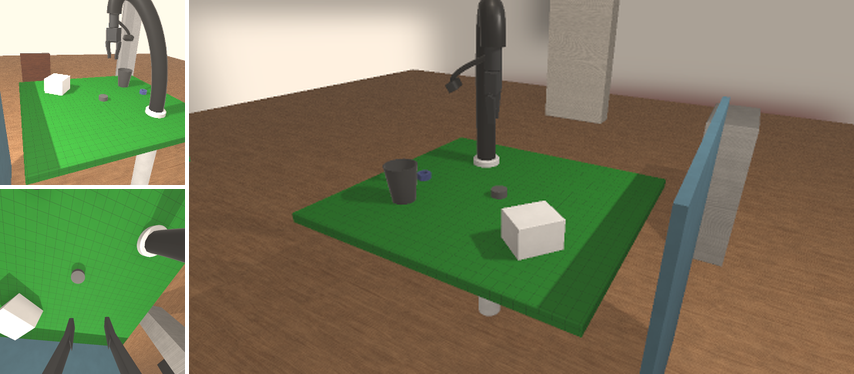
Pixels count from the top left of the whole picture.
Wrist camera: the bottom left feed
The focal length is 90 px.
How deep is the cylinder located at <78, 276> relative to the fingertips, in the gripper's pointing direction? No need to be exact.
19cm

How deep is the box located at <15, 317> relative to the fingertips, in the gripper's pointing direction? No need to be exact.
12cm

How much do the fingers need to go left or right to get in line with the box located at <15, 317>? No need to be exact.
23cm to the left

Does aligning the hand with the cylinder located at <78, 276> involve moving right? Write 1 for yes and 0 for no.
0

